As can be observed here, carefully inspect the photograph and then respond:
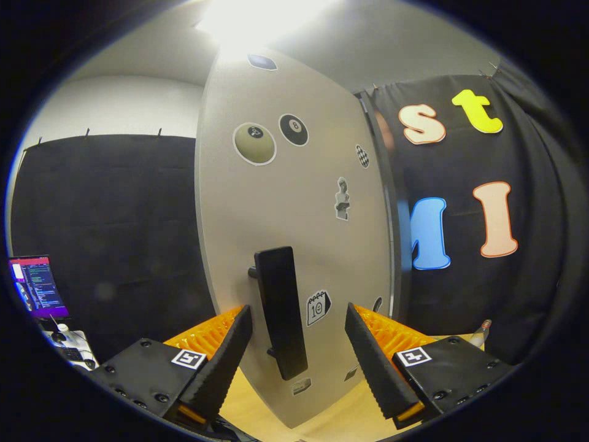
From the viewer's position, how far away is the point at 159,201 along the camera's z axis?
0.71 meters

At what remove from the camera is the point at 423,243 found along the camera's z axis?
0.61 m

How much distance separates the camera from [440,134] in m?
0.53

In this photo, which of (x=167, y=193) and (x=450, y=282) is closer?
(x=450, y=282)

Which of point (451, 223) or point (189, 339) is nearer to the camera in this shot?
point (189, 339)

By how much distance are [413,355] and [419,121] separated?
857mm

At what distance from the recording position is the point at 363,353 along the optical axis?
89 millimetres

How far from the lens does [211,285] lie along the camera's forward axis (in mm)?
123

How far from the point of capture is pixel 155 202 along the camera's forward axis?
0.70 metres

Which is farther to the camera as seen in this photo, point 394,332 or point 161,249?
point 161,249

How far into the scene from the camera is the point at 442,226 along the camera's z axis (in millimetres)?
560

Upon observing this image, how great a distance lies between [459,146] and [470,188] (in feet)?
0.58

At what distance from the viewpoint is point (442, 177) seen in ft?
1.81

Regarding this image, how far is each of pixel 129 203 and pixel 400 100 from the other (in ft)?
4.03

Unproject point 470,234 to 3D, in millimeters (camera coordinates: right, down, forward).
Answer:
(590, 45, 480)

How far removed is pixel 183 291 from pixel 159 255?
0.19m

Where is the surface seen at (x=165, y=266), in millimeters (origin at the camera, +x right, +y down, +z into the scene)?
(-523, 205, 676)

